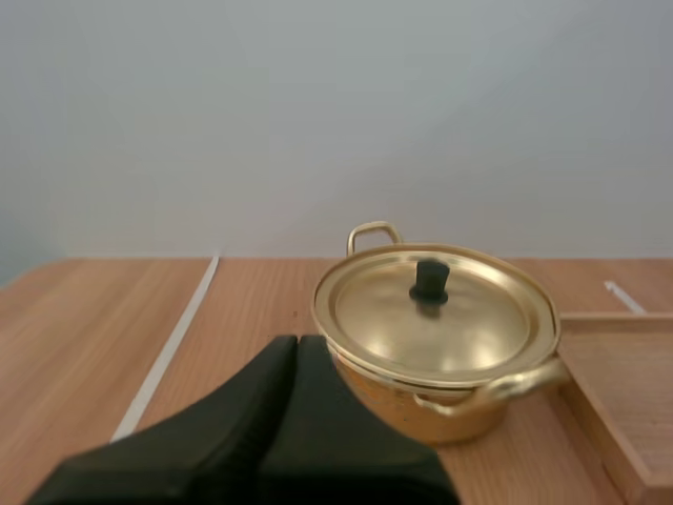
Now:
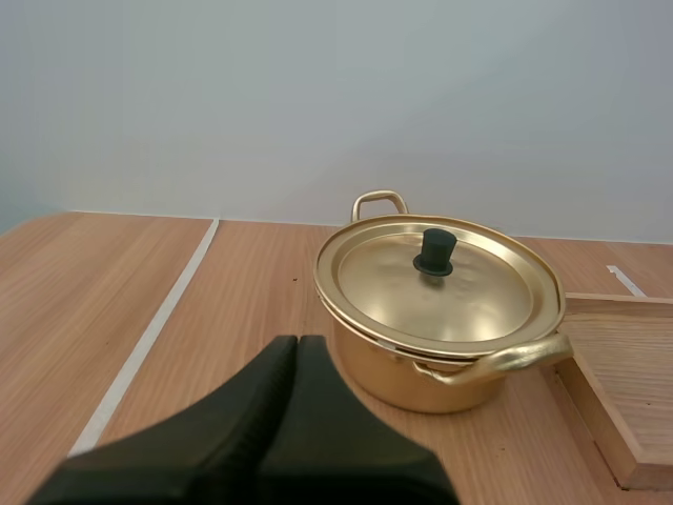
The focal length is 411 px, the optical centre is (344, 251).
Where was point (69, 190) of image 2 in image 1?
[72, 237]
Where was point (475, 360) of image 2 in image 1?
[474, 389]
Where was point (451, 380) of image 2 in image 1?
[452, 410]
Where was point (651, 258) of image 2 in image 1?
[648, 272]
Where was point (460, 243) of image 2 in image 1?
[454, 271]
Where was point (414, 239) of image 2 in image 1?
[409, 269]
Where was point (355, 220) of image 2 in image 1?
[351, 253]
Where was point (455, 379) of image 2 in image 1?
[456, 409]
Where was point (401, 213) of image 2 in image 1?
[395, 243]
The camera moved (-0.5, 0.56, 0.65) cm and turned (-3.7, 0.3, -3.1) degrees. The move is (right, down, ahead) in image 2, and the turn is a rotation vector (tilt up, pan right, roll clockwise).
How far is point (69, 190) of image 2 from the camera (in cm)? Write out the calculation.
Match in image 1: (72, 237)
Lens distortion: small
Corrected for the turn = (72, 237) rotated by (3.7, -0.3, 3.1) degrees = (69, 195)
Parallax in y = 195 - 190 = 5 px, too small to triangulate
Estimated depth: about 47.9 cm
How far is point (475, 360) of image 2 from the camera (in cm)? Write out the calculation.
Match in image 1: (474, 389)
Lens distortion: small
Corrected for the turn = (474, 389) rotated by (3.7, -0.3, 3.1) degrees = (462, 366)
Parallax in x = 462 - 475 = -13 px
Pixels from centre = 462 - 344 = 118 px
Depth = (focal length * move right - pixels from centre * move ahead) / parallax = (411 * (-0.5) - 118 * 0.65) / (-13) = (-205.5 - 76.7) / (-13) = -282.2 / (-13) = 21.7 cm
